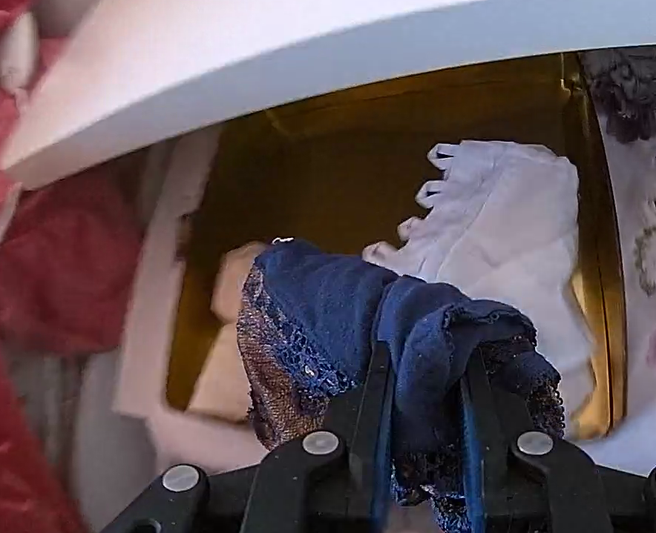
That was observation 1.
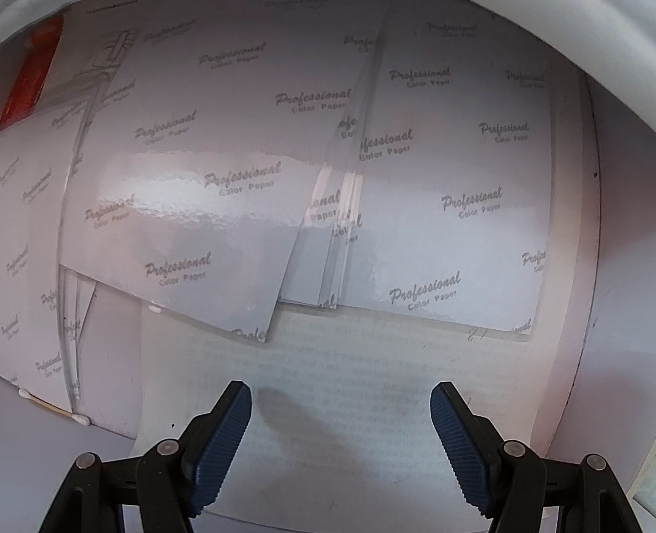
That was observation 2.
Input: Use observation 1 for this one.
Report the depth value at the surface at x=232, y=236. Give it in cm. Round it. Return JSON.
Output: {"result_cm": 39}
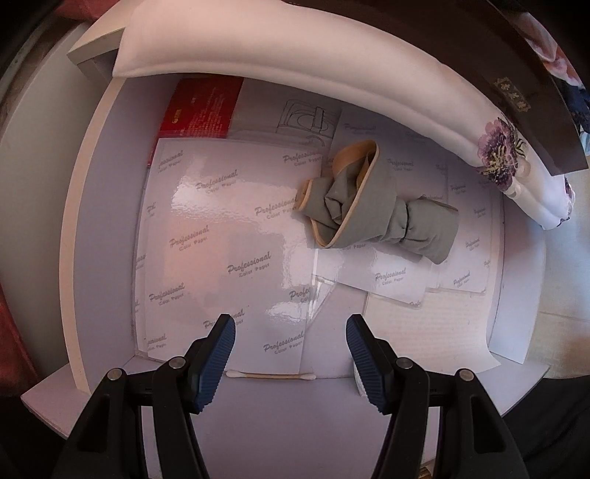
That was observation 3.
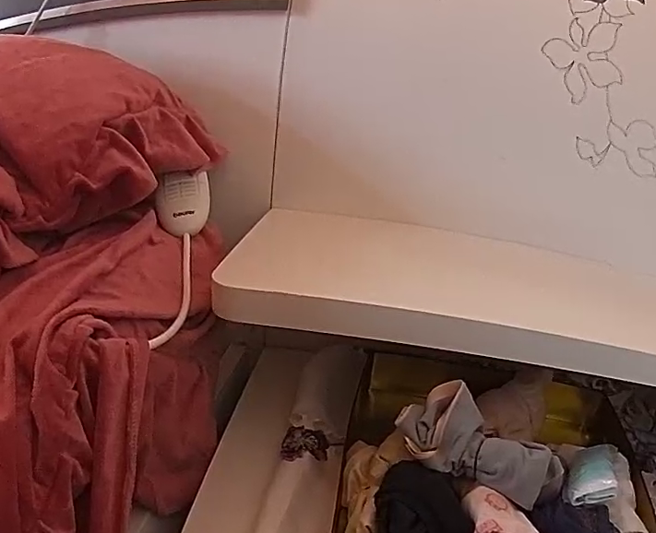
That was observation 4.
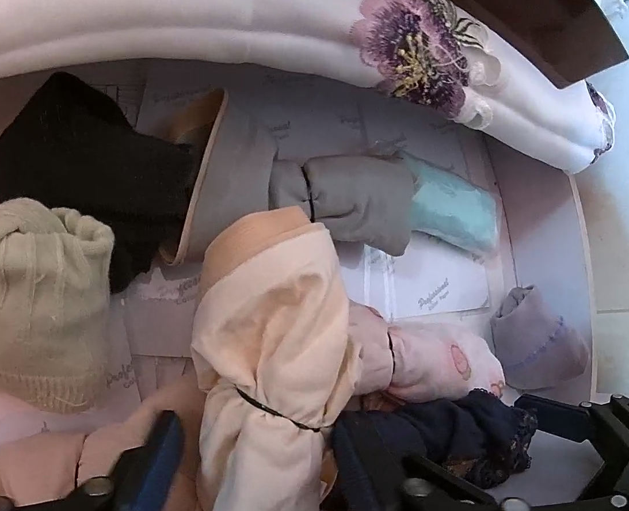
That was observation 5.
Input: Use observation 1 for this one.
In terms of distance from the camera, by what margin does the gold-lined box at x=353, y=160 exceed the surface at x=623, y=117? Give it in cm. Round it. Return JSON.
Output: {"result_cm": 11}
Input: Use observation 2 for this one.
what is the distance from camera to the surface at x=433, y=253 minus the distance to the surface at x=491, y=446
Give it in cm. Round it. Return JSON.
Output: {"result_cm": 5}
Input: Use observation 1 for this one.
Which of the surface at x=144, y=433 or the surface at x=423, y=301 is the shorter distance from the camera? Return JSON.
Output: {"result": "surface at x=423, y=301"}
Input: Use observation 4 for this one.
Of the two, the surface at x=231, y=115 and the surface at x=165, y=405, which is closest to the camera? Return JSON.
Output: {"result": "surface at x=165, y=405"}
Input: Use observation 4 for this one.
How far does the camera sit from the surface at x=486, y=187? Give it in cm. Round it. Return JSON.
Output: {"result_cm": 62}
